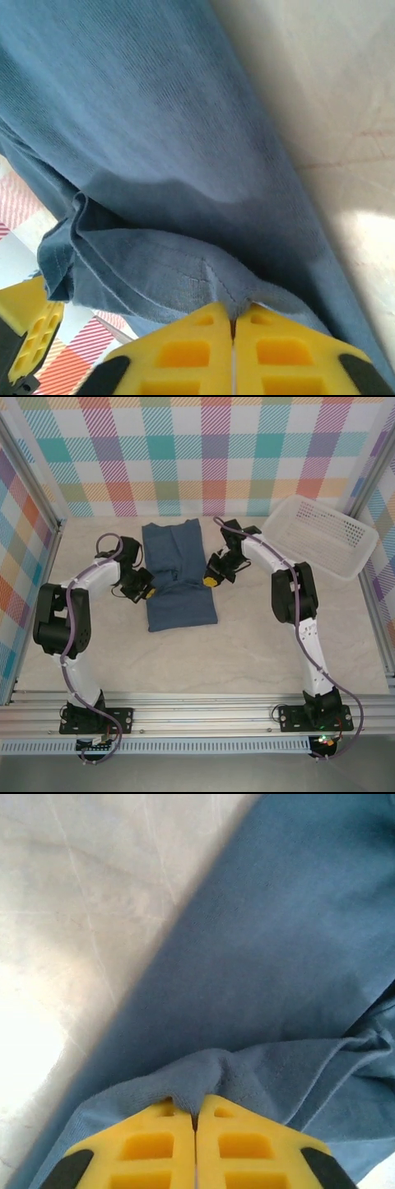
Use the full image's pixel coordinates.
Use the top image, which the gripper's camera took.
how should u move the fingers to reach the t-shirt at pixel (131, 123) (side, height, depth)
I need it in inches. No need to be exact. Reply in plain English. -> The hand-frame displacement from the fingertips to the t-shirt at pixel (131, 123) is 1 inch left, 2 inches up and 1 inch forward.
